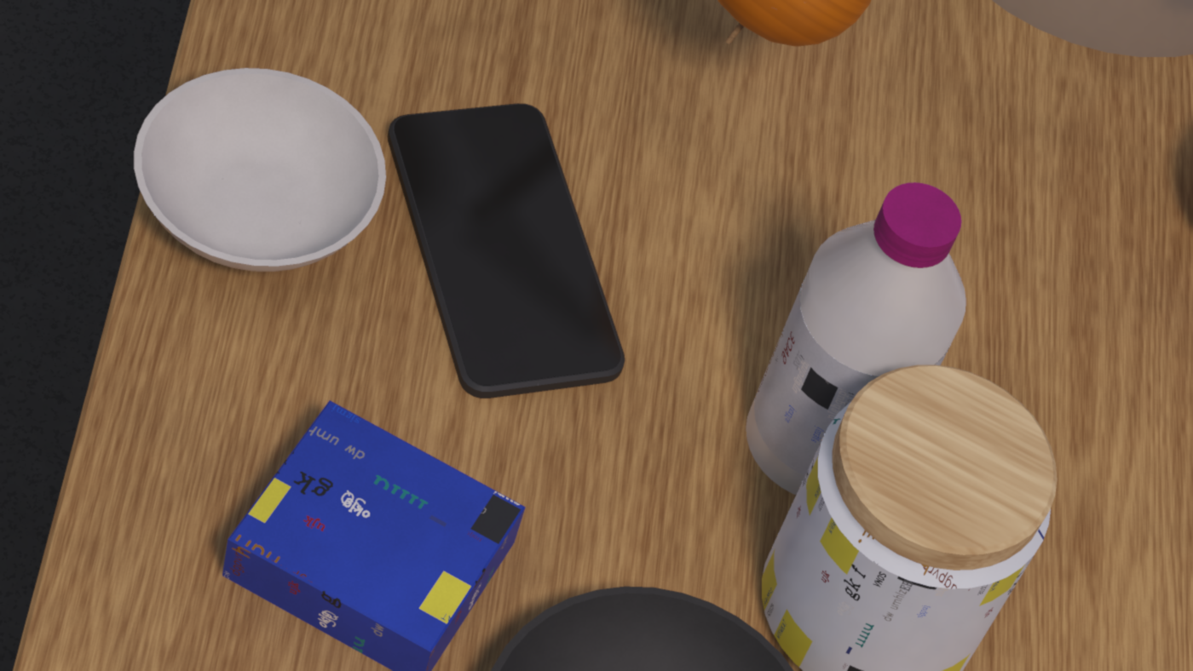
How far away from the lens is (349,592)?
1030mm

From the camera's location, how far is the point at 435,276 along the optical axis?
3.765 ft

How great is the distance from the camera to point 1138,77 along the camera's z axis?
1.30 metres

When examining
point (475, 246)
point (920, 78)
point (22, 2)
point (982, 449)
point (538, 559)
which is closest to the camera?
point (982, 449)

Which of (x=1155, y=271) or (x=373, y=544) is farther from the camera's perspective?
(x=1155, y=271)

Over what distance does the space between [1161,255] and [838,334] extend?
0.833 ft

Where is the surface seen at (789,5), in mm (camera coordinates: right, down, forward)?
(76, -130, 1096)

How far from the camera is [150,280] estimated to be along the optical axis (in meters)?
1.13

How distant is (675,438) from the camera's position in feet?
3.72

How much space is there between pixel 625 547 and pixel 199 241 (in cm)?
21.5

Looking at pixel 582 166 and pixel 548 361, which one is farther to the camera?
pixel 582 166

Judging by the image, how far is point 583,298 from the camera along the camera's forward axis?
1154mm

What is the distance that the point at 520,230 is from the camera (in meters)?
1.17

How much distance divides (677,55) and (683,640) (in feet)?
1.02

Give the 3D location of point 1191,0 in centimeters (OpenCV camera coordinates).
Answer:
(27.3, -15.4, 127.6)

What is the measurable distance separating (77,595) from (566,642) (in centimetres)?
18.4

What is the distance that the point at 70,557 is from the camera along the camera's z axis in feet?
3.44

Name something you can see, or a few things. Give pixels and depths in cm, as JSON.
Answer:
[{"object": "phone", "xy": [504, 251], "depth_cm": 116.1}, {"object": "box", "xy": [372, 541], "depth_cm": 104.5}]
